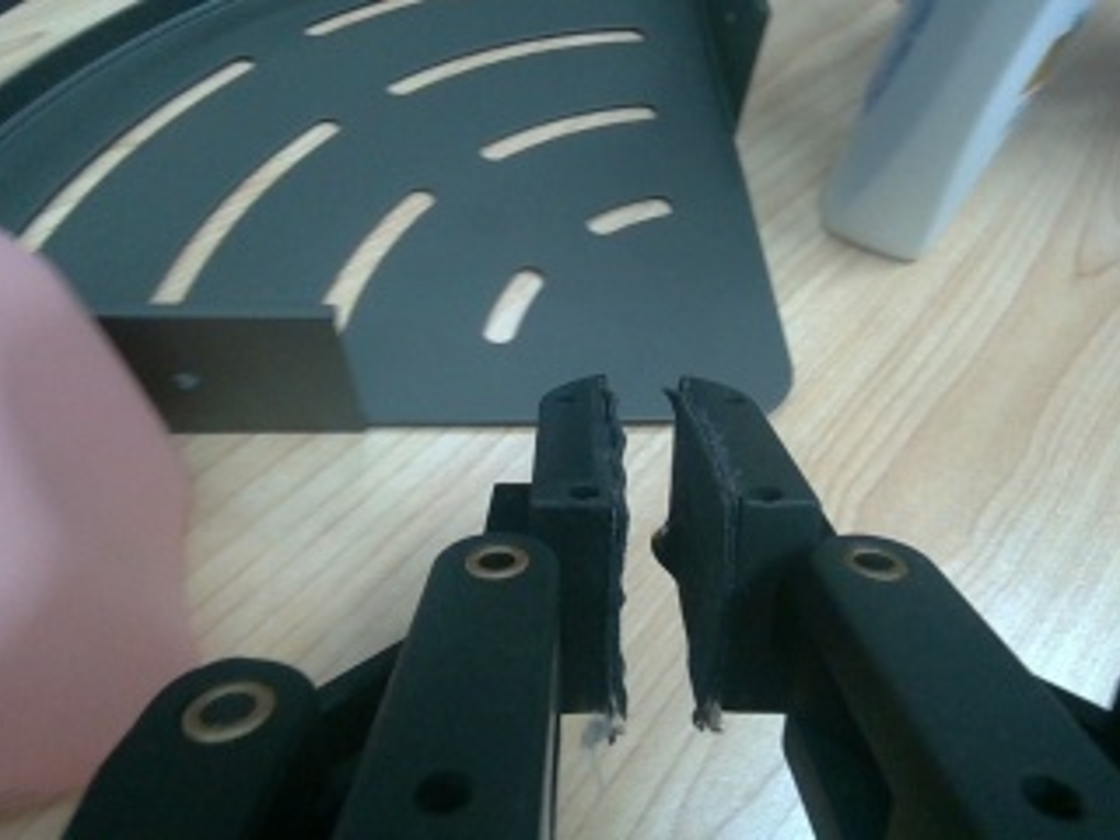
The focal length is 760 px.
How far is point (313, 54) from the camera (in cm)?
23.5
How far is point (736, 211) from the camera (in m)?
0.21
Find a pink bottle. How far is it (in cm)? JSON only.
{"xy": [12, 638], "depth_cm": 8.6}
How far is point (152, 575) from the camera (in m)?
0.12
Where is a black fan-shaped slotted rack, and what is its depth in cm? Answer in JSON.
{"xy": [460, 148], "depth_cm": 21.8}
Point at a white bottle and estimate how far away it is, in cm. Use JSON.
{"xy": [964, 64], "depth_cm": 16.8}
